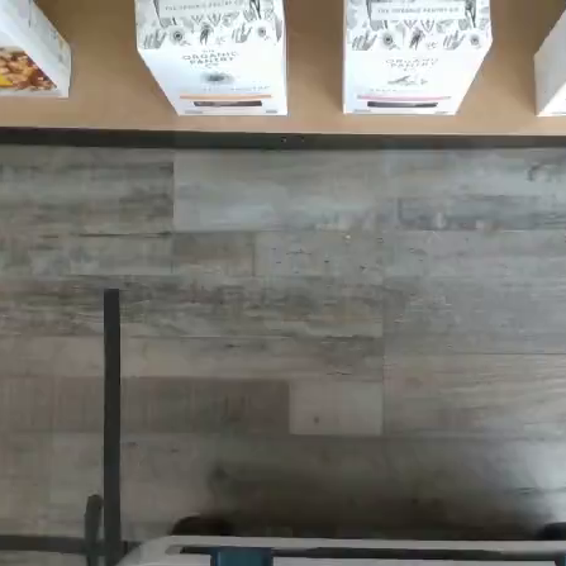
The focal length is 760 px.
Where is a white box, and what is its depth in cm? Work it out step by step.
Location: (214, 53)
Edges: (142, 57), (285, 57)
Apparent size = 285 - 142 = 143 px
Real size ~ 12.5 cm
Distance from the camera = focal length * real size / apparent size = 760 * 12.5 / 143 = 66.4 cm
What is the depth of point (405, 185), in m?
0.884
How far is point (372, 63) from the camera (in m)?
0.667
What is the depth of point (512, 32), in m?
0.819
